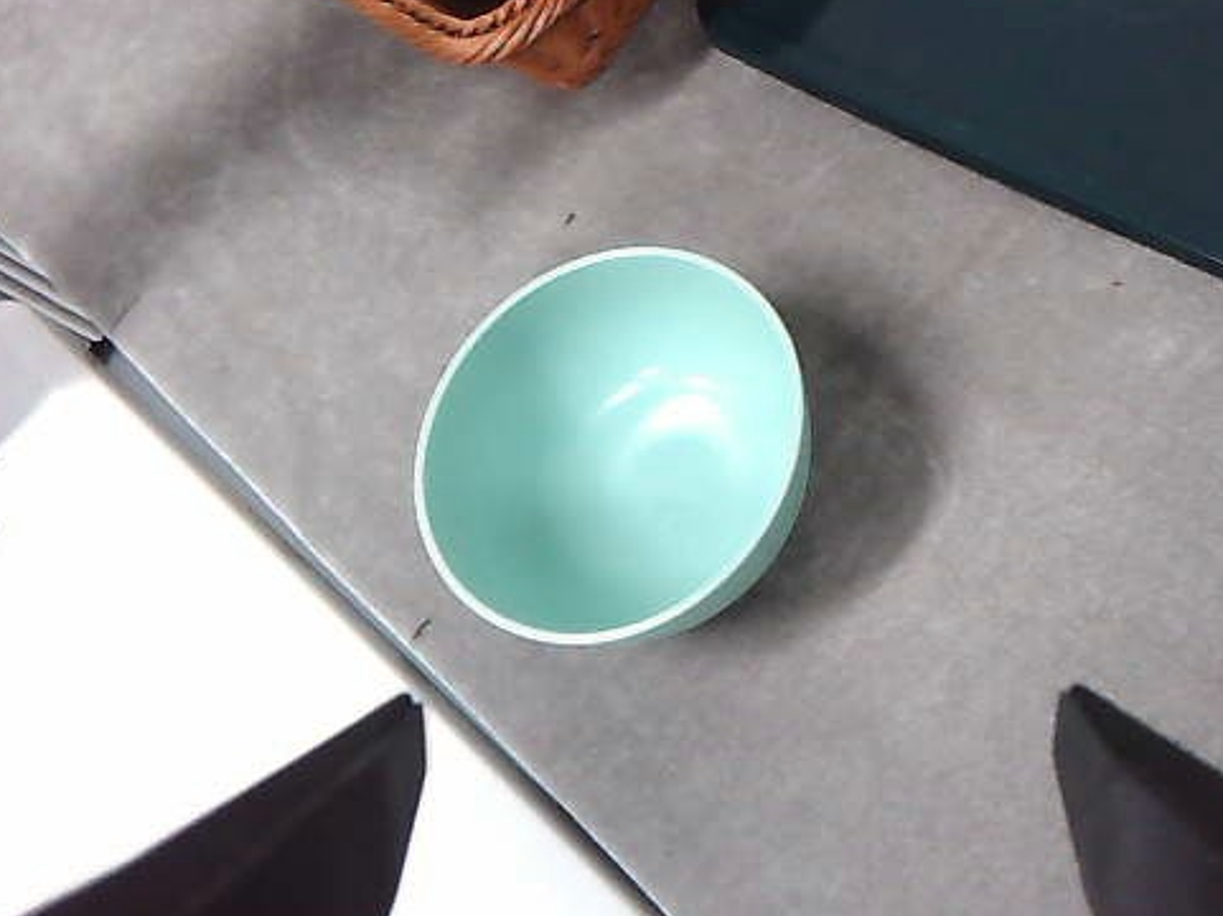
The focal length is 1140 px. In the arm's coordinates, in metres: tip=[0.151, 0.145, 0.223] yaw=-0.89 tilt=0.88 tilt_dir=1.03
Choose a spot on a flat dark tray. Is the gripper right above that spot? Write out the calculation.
Flat dark tray: pixel (1127, 49)
Where the gripper would land: (1035, 886)
Offset right in the picture ≈ 0.055 m
Offset up in the picture ≈ 0.249 m
Picture right, in the arm's axes = (cos(yaw), sin(yaw)) = (cos(-0.89), sin(-0.89)) = (0.629, -0.777)
Picture up, in the arm's axes = (-sin(yaw), cos(yaw)) = (0.777, 0.629)
Move = offset right × picture right + offset up × picture up = 0.055 × (0.629, -0.777) + 0.249 × (0.777, 0.629) = (0.228, 0.114) m
New position = tip + move = (0.151, 0.145) + (0.228, 0.114) = (0.379, 0.259) m
Distance to move = √(0.228² + 0.114²) = 0.255 m
Lined up (within 0.02 m)? 0.255 ≥ 0.02, so no
